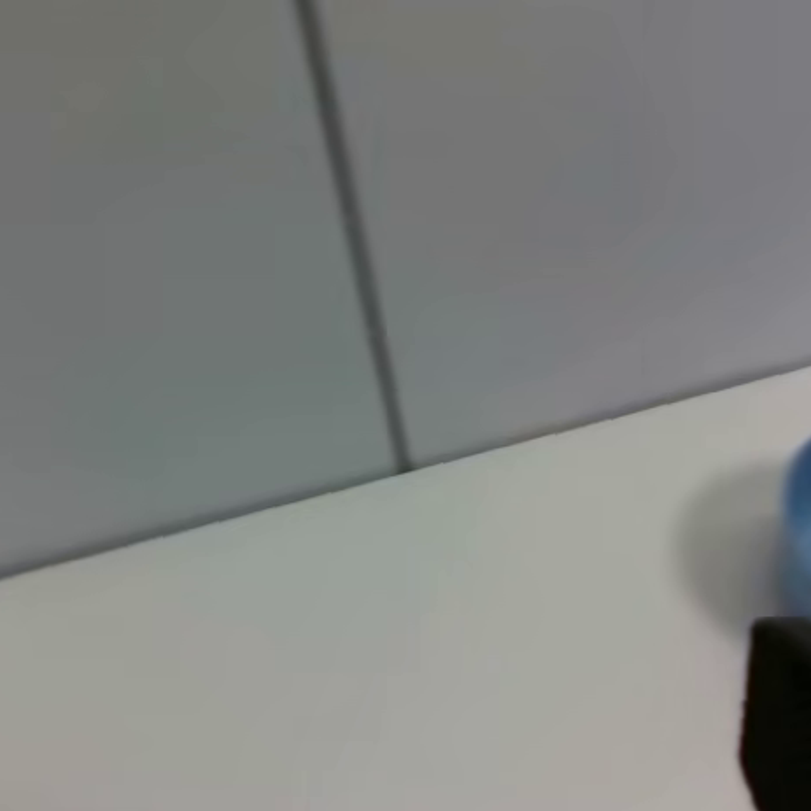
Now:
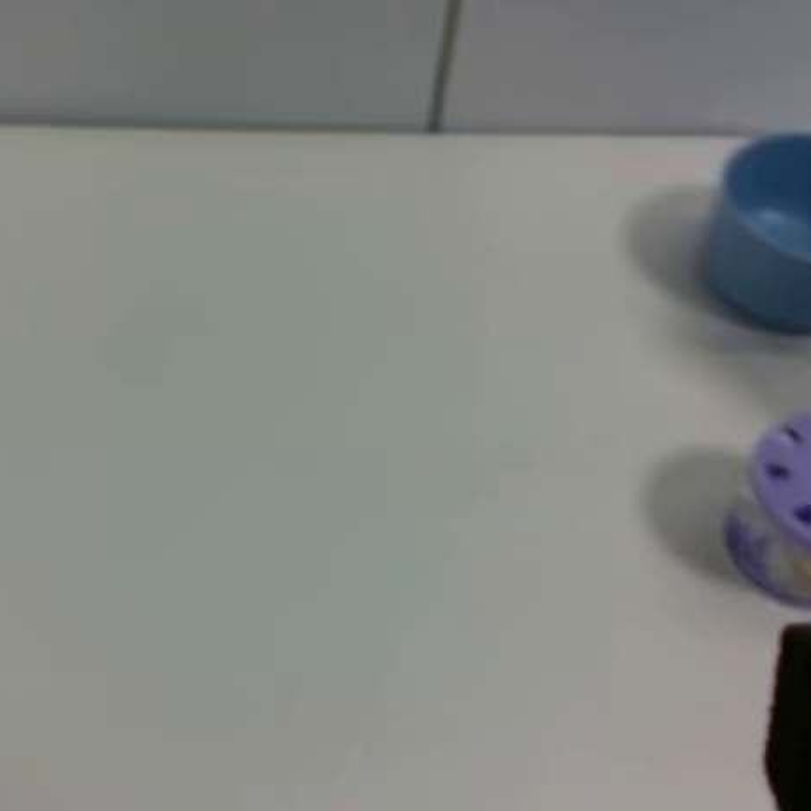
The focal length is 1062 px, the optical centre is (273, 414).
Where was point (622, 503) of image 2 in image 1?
out of view
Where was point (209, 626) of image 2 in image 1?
out of view
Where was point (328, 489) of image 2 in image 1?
out of view
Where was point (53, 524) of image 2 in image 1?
out of view
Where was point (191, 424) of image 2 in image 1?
out of view
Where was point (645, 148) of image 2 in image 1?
[665, 407]
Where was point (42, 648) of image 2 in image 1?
out of view
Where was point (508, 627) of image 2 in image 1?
out of view
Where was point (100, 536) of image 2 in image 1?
out of view
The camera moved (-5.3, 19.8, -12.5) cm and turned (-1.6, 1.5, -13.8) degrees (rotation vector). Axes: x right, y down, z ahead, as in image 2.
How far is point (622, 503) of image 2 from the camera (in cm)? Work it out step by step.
Match in image 1: out of view, so can't triangulate
Depth by eye ≈ 47.8 cm
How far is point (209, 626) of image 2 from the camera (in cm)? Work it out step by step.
Match in image 1: out of view, so can't triangulate
Depth by eye ≈ 42.8 cm
